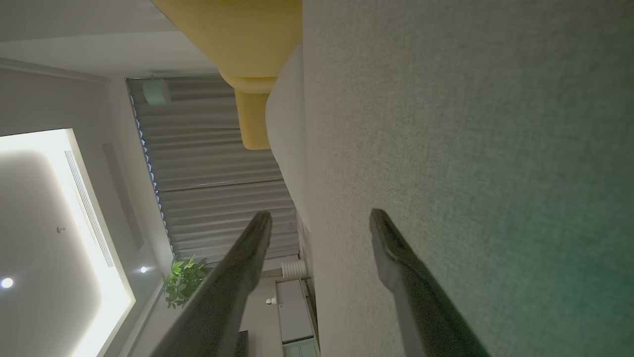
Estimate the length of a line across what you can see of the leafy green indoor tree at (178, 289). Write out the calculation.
Physical size ≈ 68.4 cm
Endpoints: (170, 307), (193, 260)
Apparent size = sqrt((193 - 170)^2 + (307 - 260)^2) = 52 px
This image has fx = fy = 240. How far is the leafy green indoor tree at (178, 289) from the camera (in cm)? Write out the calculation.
Distance = focal length * physical size / apparent size = 240 * 68.4 / 52 = 315.7 cm
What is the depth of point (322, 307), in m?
0.385
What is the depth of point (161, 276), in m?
3.953
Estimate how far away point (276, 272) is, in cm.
365.0
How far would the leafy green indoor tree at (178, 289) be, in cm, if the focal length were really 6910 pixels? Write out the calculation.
Distance = focal length * physical size / apparent size = 6910 * 68.4 / 52 = 9089.3 cm
